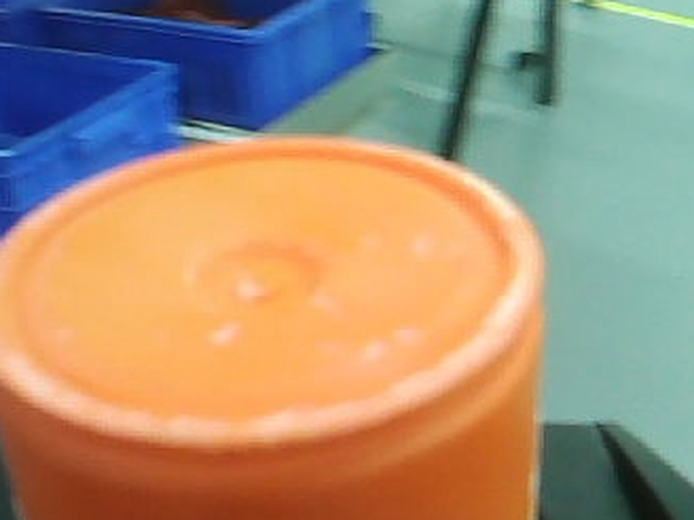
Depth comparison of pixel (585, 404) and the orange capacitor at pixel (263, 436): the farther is pixel (585, 404).
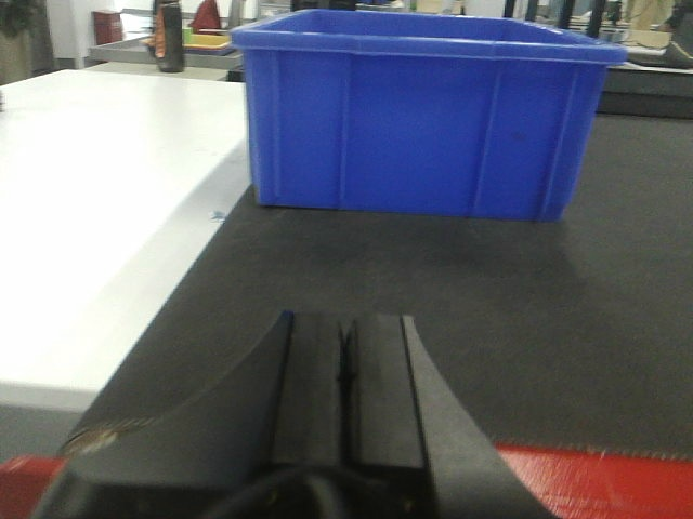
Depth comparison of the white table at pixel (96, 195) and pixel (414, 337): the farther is the white table at pixel (96, 195).
